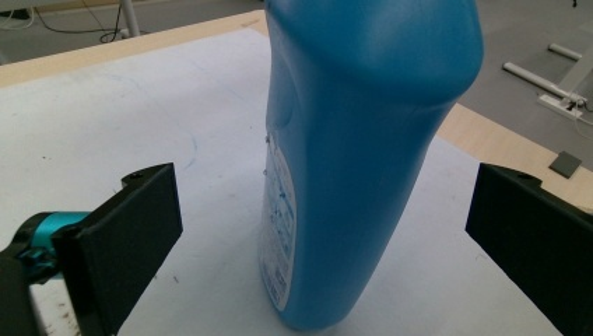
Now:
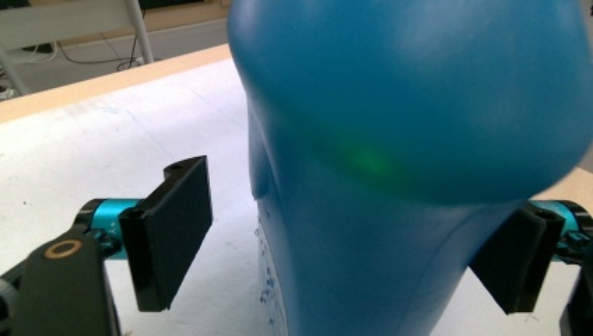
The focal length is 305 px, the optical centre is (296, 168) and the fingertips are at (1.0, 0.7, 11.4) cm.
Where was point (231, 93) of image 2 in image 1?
[228, 66]
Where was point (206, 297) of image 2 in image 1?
[215, 237]
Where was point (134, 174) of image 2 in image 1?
[144, 135]
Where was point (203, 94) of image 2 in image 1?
[203, 66]
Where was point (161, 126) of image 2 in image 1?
[165, 94]
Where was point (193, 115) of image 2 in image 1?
[195, 85]
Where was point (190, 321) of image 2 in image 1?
[202, 255]
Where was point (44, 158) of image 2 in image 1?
[56, 119]
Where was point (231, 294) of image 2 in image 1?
[236, 235]
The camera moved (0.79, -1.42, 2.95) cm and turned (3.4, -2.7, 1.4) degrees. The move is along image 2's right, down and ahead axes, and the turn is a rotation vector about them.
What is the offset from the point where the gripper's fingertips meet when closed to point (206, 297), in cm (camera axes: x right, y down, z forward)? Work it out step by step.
Match in image 1: (215, 237)
Lens distortion: small
With the camera's turn undone = (215, 237) rotated by (-3.4, 2.7, -1.4) degrees = (231, 257)
Parallax in y = 257 − 297 = -40 px
Pixels from centre = 257 − 168 = 89 px
Depth = (focal length × move down − pixels from centre × move ahead) / parallax = (305 × (-1.42) − 89 × 2.95) / (-40) = (-433.1 − 262.55) / (-40) = -695.65 / (-40) = 17.4 cm
Right of the camera = (x − centre x) × depth / focal length = (206 − 296) × 17.4 / 305 = -5.1 cm
Down from the camera = (y − centre y) × depth / focal length = (297 − 168) × 17.4 / 305 = 7.4 cm
Offset = (right, down, depth) − fingertips = (-5.1, 7.4, 17.4) − (1.0, 0.7, 11.4) = (-6.1, 6.7, 6.0) cm
Is that point where the fingertips would close? no
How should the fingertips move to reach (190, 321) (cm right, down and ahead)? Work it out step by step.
Match in image 1: (202, 255)
Lens distortion: small
With the camera's turn undone = (202, 255) rotated by (-3.4, 2.7, -1.4) degrees = (218, 276)
Parallax in y = 276 − 321 = -45 px
Pixels from centre = 276 − 168 = 108 px
Depth = (focal length × move down − pixels from centre × move ahead) / parallax = (305 × (-1.42) − 108 × 2.95) / (-45) = (-433.1 − 318.6) / (-45) = -751.7 / (-45) = 16.7 cm
Right of the camera ≈ -5.9 cm
Down from the camera ≈ 8.5 cm
Offset = (right, down, depth) − fingertips = (-5.9, 8.5, 16.7) − (1.0, 0.7, 11.4) = (-6.9, 7.8, 5.3) cm
Is that point where the fingertips would close? no
